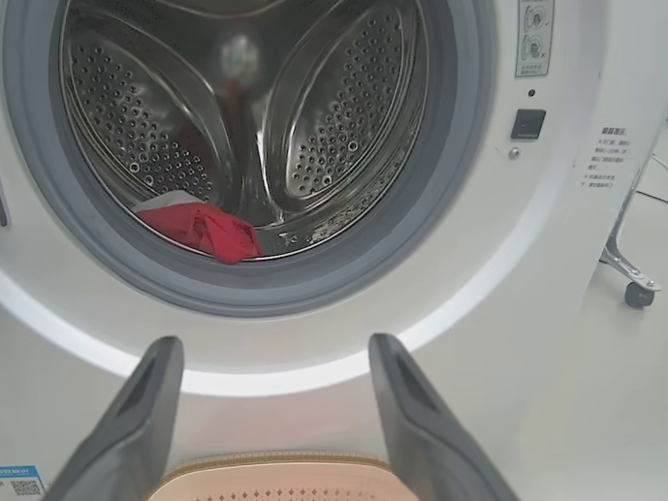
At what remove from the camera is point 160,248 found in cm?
36.3

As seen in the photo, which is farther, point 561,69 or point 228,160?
point 228,160

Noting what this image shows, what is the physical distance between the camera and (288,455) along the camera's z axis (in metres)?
0.431

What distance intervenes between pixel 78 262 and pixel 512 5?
0.332m

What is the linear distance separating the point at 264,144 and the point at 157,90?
0.499 feet

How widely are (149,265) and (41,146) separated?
0.109 meters

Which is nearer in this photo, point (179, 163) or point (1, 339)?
point (1, 339)

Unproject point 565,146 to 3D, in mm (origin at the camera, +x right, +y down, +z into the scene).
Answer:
(158, -71, 353)

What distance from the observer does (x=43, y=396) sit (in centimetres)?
35.0

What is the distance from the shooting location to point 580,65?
32.8 centimetres

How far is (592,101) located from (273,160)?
37.4 cm

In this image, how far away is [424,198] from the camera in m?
0.357

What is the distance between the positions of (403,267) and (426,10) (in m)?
0.180

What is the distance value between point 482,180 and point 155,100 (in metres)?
0.428

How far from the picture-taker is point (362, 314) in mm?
399

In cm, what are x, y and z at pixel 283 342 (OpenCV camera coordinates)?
(-4.2, 7.7, 39.6)

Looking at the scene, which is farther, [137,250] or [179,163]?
[179,163]

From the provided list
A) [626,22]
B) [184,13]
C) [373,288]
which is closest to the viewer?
[626,22]

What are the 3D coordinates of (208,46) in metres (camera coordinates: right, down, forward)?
(-0.154, -0.252, 0.582)

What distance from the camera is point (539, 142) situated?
35.5 cm

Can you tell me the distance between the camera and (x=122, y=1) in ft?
1.754

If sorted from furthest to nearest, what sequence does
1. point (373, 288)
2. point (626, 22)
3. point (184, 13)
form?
point (184, 13), point (373, 288), point (626, 22)

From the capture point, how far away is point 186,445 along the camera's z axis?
0.406 meters
